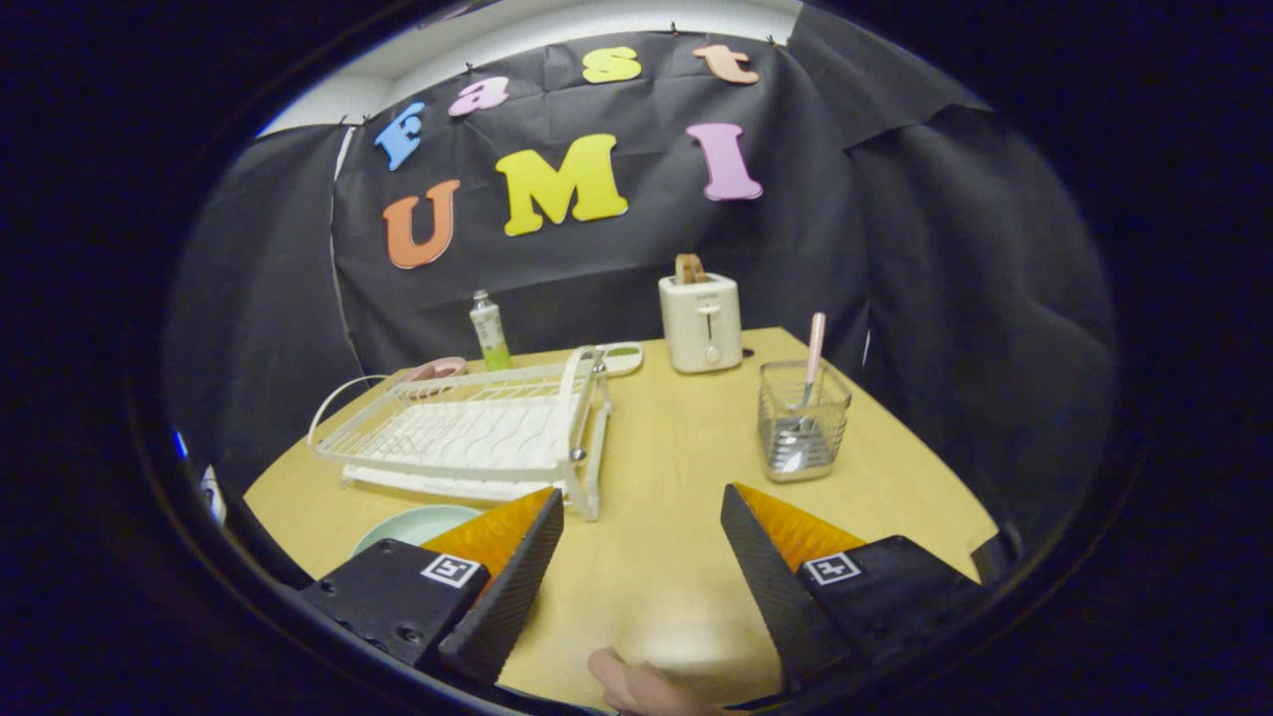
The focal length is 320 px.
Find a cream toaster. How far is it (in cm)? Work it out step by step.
Pixel: (701, 320)
Edges: (664, 326), (739, 319)
Size in the image = √((739 - 664)² + (326 - 319)²) = 75 px
True size ≈ 12.9 cm
Distance from the camera = focal length × true size / size in the image = 320 × 12.9 / 75 = 55.0 cm
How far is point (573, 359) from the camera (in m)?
0.33
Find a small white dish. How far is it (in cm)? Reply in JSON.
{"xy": [622, 356], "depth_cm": 67.2}
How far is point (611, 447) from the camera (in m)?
0.39
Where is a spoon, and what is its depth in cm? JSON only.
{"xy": [811, 373], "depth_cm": 28.6}
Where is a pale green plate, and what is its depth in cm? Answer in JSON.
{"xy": [410, 524], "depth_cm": 21.1}
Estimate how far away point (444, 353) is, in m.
0.87
